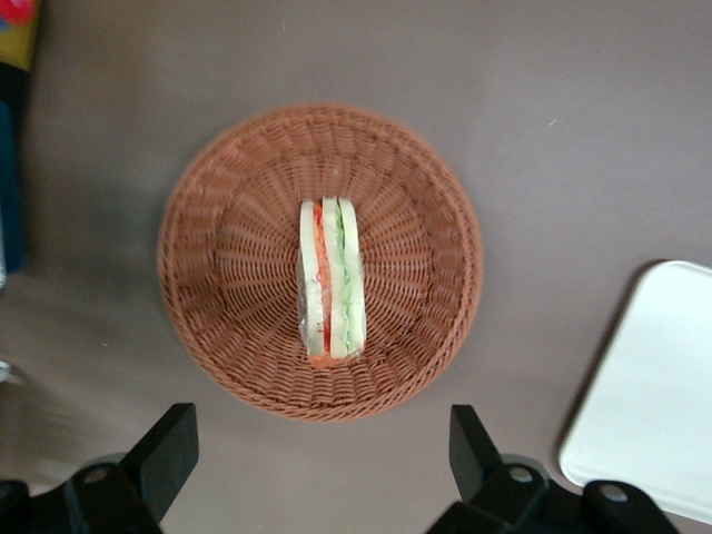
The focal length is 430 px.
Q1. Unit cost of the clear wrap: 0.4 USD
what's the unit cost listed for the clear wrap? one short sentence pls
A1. The clear wrap costs 0.4 USD per unit.

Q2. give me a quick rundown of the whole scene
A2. A wrapped sandwich sits in a round brown wicker basket on a grey surface. A white flat item with rounded corners is partly visible on the right, and some colorful items are cut off at the left edge. Two black gripper fingers show at the bottom.

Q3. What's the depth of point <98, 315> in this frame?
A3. 46.5 centimetres

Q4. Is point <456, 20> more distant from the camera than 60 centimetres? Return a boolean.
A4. False

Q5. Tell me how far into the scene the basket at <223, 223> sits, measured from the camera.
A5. 42.7 centimetres

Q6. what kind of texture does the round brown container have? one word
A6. Woven

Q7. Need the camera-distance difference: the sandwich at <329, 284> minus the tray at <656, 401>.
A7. -10.5 centimetres

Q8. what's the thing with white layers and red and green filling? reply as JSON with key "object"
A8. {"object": "sandwich"}

